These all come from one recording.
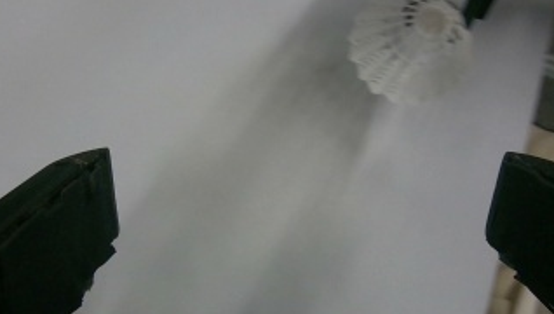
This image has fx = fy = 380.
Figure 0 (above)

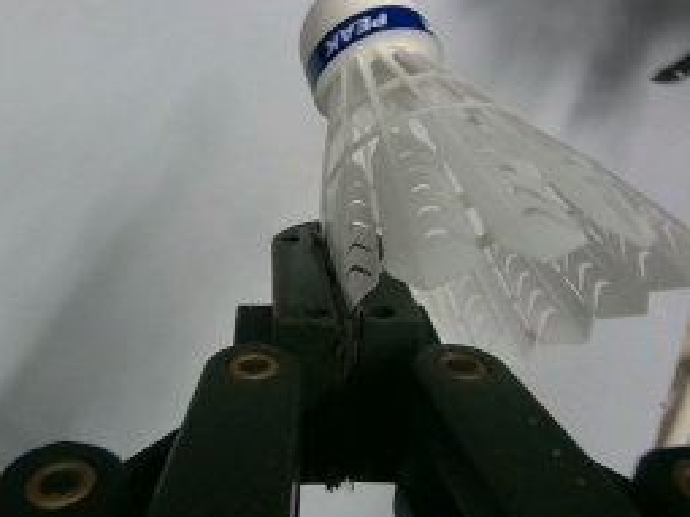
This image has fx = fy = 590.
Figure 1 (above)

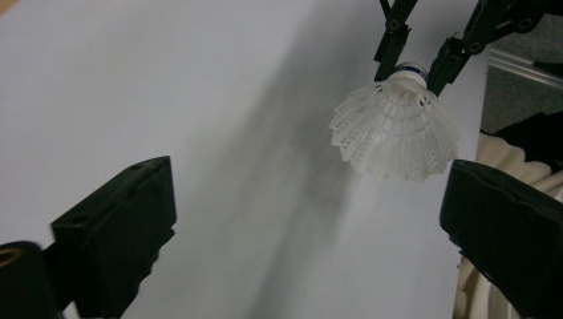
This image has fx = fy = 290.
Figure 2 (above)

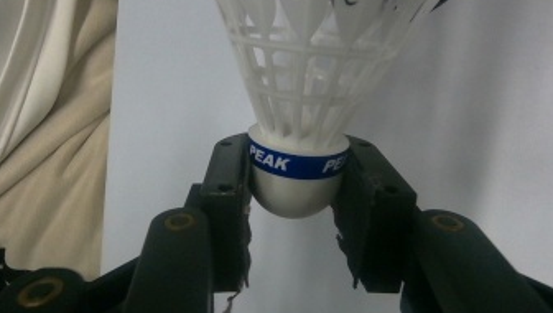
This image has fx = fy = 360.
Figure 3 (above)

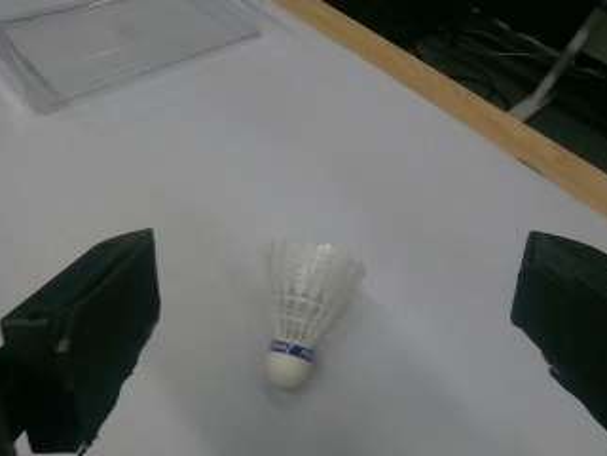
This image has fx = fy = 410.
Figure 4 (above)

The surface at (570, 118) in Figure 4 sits 1.748 metres from the camera.
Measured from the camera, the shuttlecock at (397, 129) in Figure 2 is 0.169 metres away.
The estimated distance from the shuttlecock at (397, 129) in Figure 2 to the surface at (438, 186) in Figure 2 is 0.104 metres.
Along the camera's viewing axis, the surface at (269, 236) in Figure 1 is 0.269 metres out.
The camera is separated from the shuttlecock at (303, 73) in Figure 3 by 0.061 metres.
